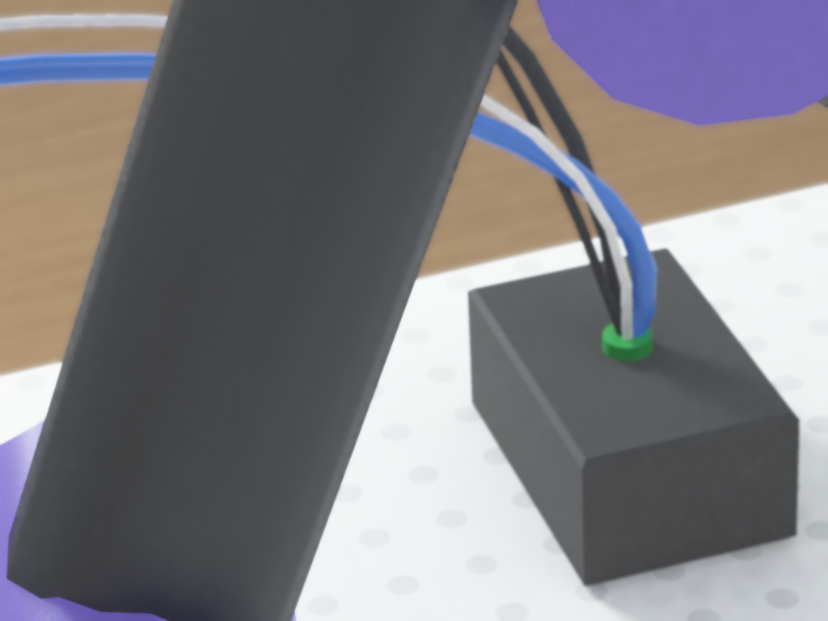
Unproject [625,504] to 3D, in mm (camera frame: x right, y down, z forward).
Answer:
(64, 59, 942)

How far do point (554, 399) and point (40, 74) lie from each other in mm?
195

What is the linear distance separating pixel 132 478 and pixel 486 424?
0.376 m

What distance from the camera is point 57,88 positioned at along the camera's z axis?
8.430 feet

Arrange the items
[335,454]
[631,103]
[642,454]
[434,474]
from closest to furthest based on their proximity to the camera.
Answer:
1. [631,103]
2. [335,454]
3. [642,454]
4. [434,474]

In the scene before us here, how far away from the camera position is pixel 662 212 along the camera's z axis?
7.753 feet

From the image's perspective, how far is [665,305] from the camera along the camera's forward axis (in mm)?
1000

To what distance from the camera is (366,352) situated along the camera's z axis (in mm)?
655

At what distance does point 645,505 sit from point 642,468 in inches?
0.56

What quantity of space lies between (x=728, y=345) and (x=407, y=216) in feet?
1.171

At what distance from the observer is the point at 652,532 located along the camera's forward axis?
95.1 centimetres

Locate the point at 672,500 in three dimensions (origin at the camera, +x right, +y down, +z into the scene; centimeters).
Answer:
(7.8, 5.7, 94.7)

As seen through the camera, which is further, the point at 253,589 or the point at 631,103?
the point at 253,589

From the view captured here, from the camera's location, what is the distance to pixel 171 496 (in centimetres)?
65.9

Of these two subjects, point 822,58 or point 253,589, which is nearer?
point 822,58

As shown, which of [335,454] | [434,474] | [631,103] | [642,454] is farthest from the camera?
[434,474]

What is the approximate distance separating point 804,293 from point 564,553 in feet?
0.566

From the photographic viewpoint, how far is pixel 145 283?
64.3 cm

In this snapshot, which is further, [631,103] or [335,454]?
[335,454]

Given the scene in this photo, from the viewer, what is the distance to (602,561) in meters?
0.951

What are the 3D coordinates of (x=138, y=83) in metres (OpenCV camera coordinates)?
(-0.226, -0.186, 2.570)

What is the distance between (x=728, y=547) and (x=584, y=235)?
106mm

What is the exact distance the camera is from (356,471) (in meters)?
1.013
